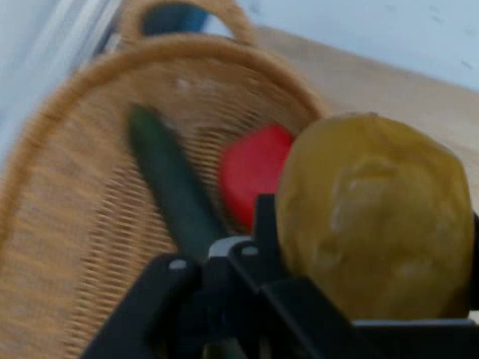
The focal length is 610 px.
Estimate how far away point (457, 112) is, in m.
0.464
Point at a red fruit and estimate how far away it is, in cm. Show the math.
Pixel: (258, 164)
Opposite edges: (231, 219), (266, 125)
Apparent size = √((266 - 231)² + (219 - 125)²) = 100 px
Real size ≈ 7.0 cm
Depth = focal length × real size / apparent size = 610 × 7.0 / 100 = 42.7 cm
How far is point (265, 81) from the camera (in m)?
0.463
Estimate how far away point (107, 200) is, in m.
0.501
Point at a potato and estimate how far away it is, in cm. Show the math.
Pixel: (377, 215)
Opposite edges: (276, 217), (473, 217)
Apparent size = 473 - 276 = 197 px
Real size ≈ 4.6 cm
Depth = focal length × real size / apparent size = 610 × 4.6 / 197 = 14.2 cm
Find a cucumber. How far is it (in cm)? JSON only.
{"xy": [173, 181], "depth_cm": 44.8}
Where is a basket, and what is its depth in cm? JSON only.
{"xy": [51, 211], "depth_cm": 49.0}
